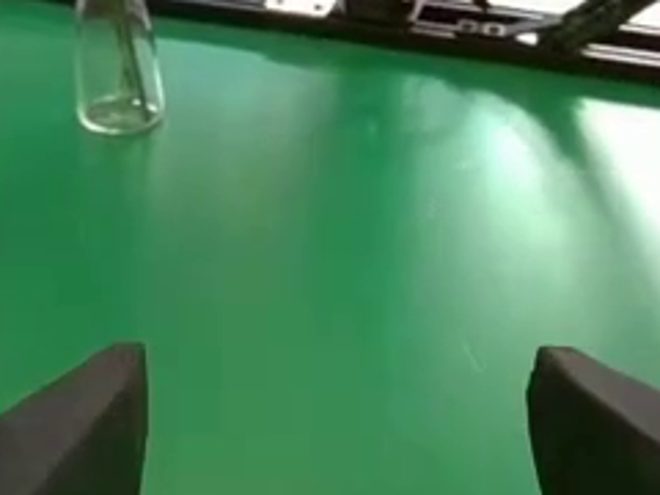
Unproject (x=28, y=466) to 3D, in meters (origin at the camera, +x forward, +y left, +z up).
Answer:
(0.073, 0.025, -0.018)

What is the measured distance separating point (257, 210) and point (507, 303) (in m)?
0.152

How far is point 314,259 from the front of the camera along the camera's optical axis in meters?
0.491

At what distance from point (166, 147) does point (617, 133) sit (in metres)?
0.298

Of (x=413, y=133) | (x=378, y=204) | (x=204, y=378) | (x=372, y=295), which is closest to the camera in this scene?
(x=204, y=378)

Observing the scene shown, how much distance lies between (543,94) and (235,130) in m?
0.222

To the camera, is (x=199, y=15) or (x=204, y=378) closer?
(x=204, y=378)

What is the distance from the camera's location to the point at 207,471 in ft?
1.223

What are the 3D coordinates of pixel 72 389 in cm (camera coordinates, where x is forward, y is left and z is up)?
(9.3, 2.8, -1.5)

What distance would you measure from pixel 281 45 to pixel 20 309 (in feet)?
1.107

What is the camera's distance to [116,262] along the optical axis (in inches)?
18.82

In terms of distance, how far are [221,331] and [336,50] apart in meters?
0.320

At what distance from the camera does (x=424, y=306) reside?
46.6 centimetres

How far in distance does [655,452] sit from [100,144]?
52.8 centimetres

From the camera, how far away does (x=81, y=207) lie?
515 mm

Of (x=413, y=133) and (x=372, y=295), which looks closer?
(x=372, y=295)

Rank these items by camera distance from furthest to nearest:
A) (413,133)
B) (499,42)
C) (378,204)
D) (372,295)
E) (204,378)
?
(499,42) → (413,133) → (378,204) → (372,295) → (204,378)

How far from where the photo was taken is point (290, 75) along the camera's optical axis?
0.655 m

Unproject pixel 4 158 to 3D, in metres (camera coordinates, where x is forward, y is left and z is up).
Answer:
(0.550, 0.209, 0.057)

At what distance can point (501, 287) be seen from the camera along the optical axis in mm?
481

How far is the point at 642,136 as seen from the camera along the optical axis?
610mm

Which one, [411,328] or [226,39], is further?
[226,39]

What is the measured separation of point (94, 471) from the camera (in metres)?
0.083
